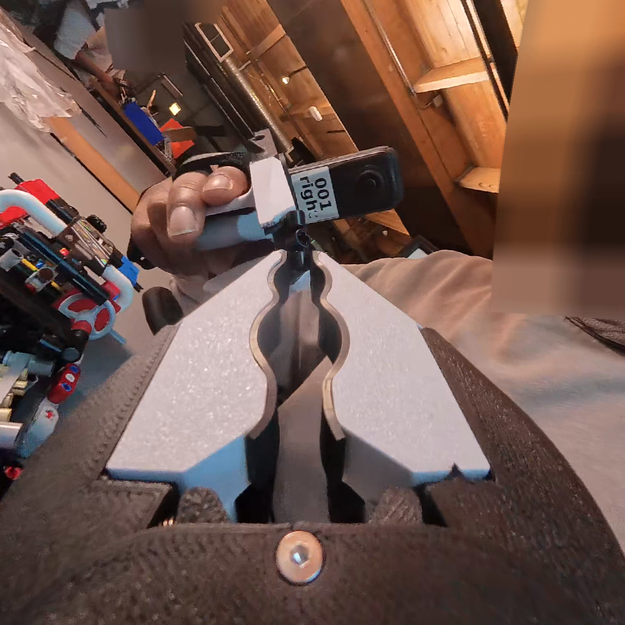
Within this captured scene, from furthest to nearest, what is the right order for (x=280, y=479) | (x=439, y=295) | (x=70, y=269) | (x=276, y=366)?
(x=276, y=366), (x=439, y=295), (x=280, y=479), (x=70, y=269)

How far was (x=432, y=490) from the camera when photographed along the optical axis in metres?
0.06

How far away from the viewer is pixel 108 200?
23.47 inches

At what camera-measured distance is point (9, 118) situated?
46.5 cm

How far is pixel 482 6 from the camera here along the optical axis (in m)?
2.49

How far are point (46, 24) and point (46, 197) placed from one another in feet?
6.43

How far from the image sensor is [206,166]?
0.20 m

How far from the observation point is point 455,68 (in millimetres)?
3556

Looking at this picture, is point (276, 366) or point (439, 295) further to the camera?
point (276, 366)

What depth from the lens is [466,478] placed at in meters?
0.07

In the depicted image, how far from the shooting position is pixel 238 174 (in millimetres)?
196

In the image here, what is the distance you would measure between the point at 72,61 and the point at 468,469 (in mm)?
2966

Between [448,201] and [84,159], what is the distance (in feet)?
15.15

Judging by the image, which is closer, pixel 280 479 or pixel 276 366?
pixel 280 479

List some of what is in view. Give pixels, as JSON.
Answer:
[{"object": "partly built lego model", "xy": [29, 279]}]

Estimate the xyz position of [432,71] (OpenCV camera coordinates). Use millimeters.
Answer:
(1231, -2517, 3923)

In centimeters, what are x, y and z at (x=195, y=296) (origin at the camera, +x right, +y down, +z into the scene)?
(-11.1, -1.7, 36.5)

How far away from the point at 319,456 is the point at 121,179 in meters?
0.58
